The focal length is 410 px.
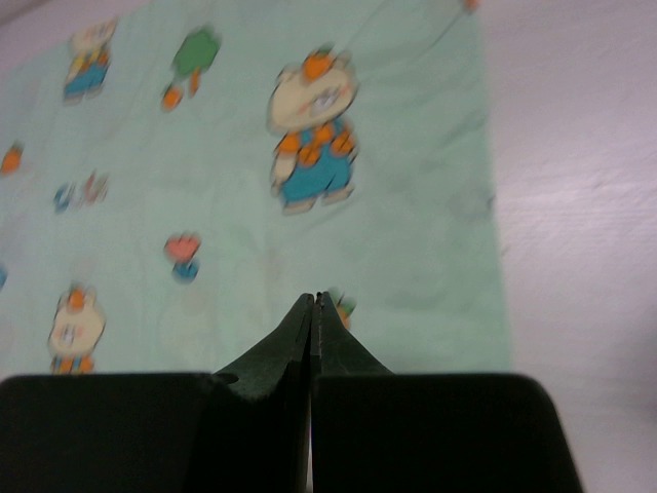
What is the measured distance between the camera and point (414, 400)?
0.032 meters

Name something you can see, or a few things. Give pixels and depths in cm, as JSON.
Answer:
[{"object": "mat", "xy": [257, 205], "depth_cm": 29.6}]

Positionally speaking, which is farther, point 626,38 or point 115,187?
point 115,187

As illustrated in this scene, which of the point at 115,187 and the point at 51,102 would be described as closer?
the point at 115,187

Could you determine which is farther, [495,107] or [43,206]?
[43,206]

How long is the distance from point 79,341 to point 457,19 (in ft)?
1.316

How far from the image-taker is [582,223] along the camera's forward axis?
8.08 inches

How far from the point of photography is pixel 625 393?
19.1cm

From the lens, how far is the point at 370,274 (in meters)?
0.252

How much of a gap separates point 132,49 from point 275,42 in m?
0.168

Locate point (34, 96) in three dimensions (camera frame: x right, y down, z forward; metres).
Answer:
(-0.334, -0.173, 0.452)

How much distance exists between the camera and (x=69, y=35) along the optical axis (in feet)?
1.425

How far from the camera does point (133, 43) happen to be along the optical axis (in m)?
0.382

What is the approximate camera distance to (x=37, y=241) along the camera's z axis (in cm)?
41.6

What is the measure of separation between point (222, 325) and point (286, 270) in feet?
0.222

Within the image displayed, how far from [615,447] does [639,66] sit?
0.188m

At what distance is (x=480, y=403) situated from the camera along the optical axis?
32 mm

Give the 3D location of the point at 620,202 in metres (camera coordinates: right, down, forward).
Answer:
(0.144, -0.023, 0.200)
